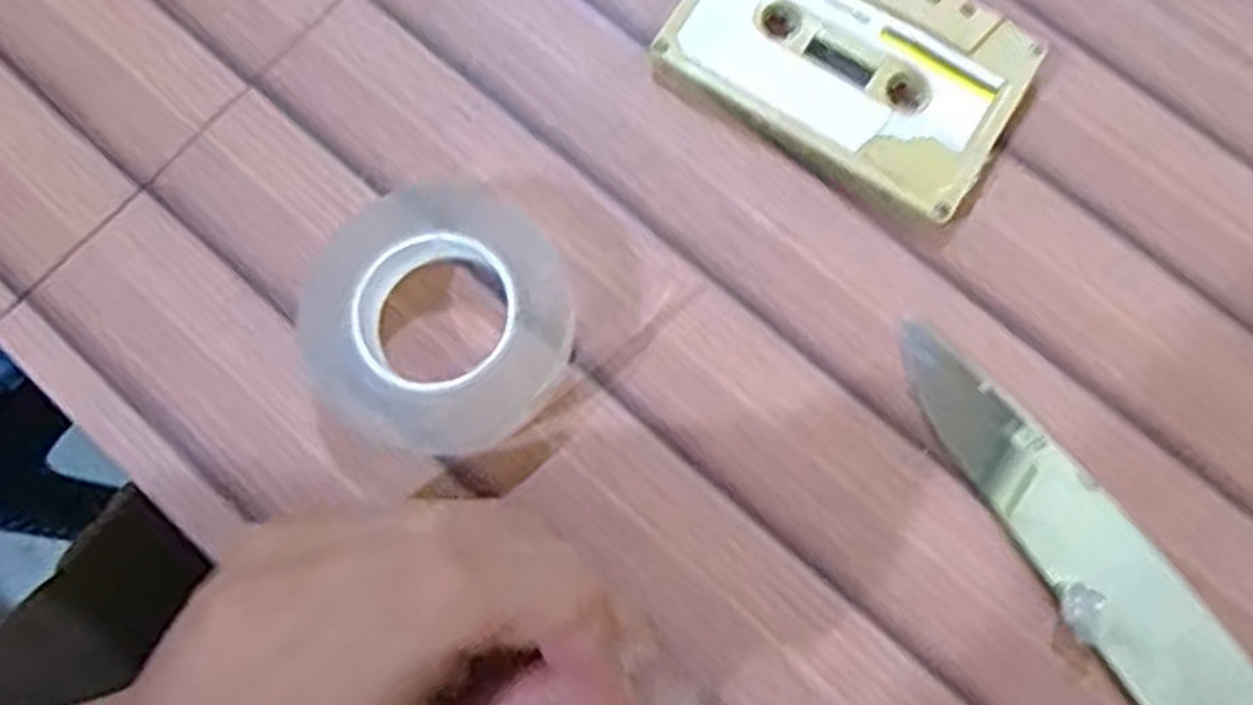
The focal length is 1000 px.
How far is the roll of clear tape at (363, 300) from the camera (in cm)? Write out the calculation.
Edges: (295, 321), (576, 321)
Real size ≈ 7.5 cm
Size in the image = 576 - 295 = 281 px
Depth = focal length × real size / size in the image = 1000 × 7.5 / 281 = 26.7 cm
